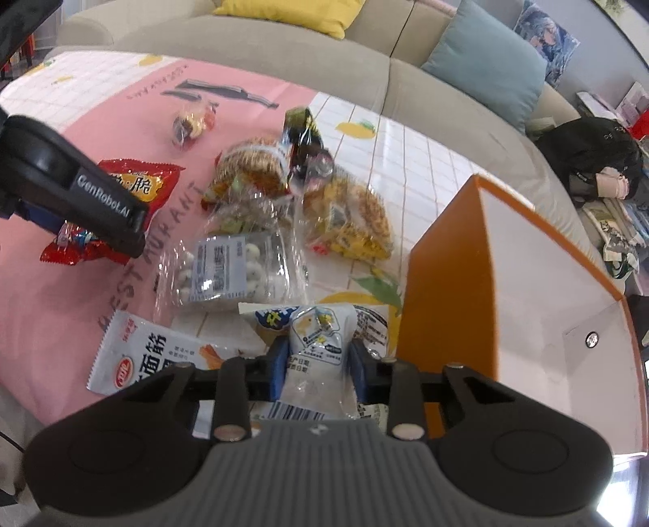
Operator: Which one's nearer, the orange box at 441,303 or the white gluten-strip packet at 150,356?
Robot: white gluten-strip packet
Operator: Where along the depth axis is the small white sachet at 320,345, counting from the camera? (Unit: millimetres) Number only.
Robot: 129
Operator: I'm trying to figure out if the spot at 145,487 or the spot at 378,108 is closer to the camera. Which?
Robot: spot at 145,487
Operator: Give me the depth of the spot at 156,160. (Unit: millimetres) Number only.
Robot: 274
